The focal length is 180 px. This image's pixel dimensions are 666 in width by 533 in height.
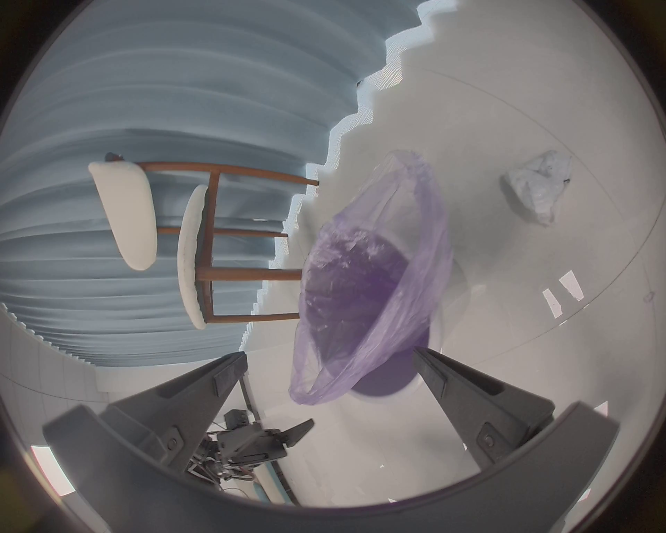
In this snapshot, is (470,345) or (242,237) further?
(242,237)

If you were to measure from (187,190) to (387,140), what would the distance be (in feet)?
2.387

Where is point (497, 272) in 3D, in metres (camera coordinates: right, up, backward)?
(0.291, -0.011, -0.246)

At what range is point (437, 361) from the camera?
0.069 metres

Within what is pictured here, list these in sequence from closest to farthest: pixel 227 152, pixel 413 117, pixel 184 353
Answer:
pixel 413 117 < pixel 227 152 < pixel 184 353

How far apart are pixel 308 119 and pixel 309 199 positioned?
319 millimetres

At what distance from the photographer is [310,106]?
1.463 feet

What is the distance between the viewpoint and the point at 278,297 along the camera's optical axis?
1042 mm

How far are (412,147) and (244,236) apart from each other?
752 mm

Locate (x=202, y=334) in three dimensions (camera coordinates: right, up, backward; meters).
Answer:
(-1.447, -0.750, -1.662)

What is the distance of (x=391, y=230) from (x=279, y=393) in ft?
5.198

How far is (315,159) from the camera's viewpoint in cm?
58.1

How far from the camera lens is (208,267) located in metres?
0.309

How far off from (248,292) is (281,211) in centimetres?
70.8

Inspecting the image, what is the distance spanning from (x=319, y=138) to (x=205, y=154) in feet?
1.316

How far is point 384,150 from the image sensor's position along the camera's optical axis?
433mm

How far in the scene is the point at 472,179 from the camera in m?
0.268

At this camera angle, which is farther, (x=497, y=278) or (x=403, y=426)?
(x=403, y=426)

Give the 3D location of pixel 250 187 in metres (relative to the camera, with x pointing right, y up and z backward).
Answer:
(-0.339, 0.329, -0.667)

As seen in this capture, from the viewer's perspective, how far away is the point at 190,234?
0.926ft

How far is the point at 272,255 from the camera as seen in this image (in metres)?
0.976

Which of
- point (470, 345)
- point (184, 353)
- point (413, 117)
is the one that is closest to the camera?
point (470, 345)
